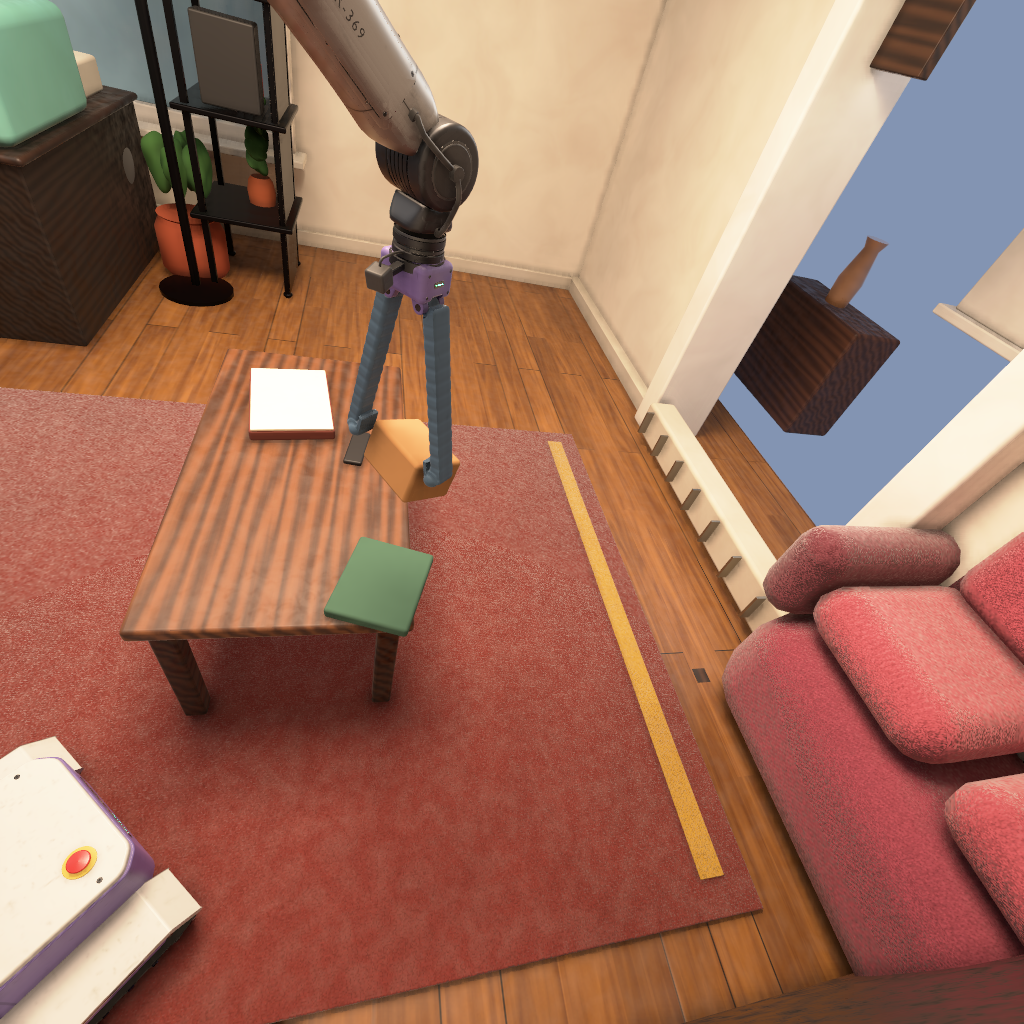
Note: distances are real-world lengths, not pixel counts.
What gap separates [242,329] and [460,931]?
8.589ft

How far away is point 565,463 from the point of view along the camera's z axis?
2348 millimetres

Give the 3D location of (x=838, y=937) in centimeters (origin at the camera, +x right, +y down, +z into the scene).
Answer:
(77.1, 100.5, 120.8)

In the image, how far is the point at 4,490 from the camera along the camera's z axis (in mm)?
1595

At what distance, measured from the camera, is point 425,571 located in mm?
1179

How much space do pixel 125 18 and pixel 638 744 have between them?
4.01 metres

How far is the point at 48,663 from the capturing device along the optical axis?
128.6 centimetres

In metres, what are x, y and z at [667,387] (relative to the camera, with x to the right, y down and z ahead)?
(0.771, -0.617, 2.535)

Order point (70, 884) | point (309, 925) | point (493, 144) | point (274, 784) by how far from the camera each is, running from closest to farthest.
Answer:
1. point (70, 884)
2. point (309, 925)
3. point (274, 784)
4. point (493, 144)

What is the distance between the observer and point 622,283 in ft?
10.62

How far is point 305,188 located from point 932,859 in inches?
161.16

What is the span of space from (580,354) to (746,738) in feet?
7.84

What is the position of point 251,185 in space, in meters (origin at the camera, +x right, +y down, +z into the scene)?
(-1.348, -1.690, 2.645)

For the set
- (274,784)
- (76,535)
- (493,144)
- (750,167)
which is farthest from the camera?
(493,144)

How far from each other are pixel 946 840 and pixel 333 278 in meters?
3.59

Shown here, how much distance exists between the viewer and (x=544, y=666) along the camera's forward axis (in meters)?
1.60

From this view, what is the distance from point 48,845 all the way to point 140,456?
132.2 cm

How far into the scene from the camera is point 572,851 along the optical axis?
49.75 inches

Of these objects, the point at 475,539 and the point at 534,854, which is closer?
the point at 534,854

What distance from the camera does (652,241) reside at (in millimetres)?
2911

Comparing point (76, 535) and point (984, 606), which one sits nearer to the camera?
point (984, 606)

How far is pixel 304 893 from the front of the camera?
3.581ft

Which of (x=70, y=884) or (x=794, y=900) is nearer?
(x=70, y=884)
